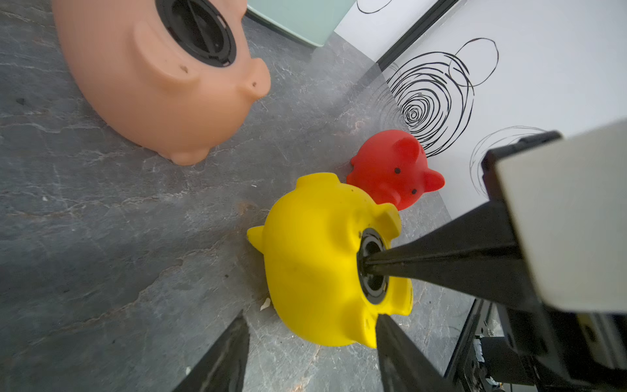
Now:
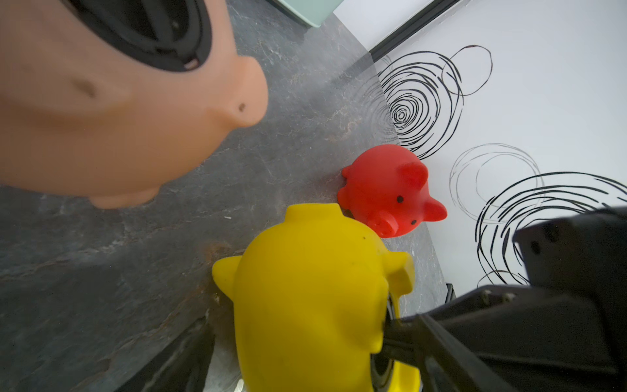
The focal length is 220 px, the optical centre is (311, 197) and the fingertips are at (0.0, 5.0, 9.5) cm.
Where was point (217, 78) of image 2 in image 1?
[240, 70]
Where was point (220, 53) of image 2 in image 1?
[241, 57]
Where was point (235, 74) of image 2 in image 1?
[250, 67]
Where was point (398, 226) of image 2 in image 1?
[400, 197]
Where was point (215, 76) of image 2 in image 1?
[239, 69]
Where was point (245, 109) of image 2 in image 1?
[256, 85]
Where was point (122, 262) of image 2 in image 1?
[187, 204]
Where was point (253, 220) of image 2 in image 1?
[273, 189]
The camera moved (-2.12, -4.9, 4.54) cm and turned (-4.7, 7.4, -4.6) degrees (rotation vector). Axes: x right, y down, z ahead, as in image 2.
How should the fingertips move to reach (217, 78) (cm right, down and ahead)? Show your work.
Same point in image 1: (240, 70)
Lens distortion: small, but non-square pixels can throw off triangulation
Depth ≈ 7.9 cm
Right of the camera ≈ -3.4 cm
Down from the camera ≈ -4.0 cm
Offset = (right, down, depth) − fingertips = (-3.4, -4.0, 7.9) − (0.0, 5.0, 9.5) = (-3.4, -9.0, -1.6) cm
Between the fingers? no
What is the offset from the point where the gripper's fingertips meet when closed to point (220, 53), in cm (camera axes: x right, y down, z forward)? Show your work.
Same point in image 1: (241, 57)
Lens distortion: small, but non-square pixels can throw off triangulation
Depth ≈ 8.3 cm
Right of the camera ≈ -3.4 cm
Down from the camera ≈ -5.1 cm
Offset = (right, down, depth) − fingertips = (-3.4, -5.1, 8.3) − (0.0, 5.0, 9.5) = (-3.4, -10.1, -1.2) cm
Between the fingers? no
